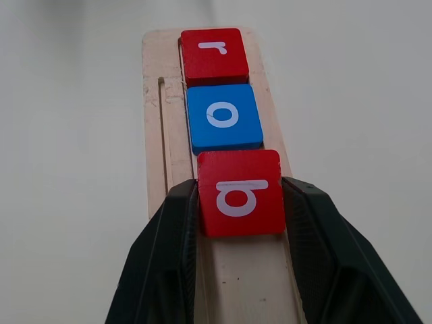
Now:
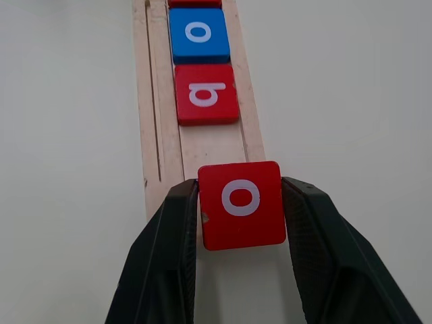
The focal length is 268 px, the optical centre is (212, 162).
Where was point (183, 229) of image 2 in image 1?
on the gripper
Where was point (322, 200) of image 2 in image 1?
on the gripper
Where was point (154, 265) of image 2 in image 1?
on the gripper
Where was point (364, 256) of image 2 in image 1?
on the gripper
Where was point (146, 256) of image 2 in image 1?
on the gripper
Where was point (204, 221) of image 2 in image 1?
on the gripper
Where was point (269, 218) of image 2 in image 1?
moved
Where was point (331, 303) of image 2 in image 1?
on the gripper
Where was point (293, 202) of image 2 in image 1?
on the gripper
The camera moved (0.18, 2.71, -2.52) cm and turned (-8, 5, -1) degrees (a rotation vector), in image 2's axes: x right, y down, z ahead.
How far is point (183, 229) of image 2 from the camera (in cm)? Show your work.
Match in image 1: it moves with the camera, so can't triangulate
Depth by eye ≈ 6.7 cm
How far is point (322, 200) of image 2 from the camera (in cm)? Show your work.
Match in image 1: it moves with the camera, so can't triangulate
Depth by eye ≈ 7.5 cm
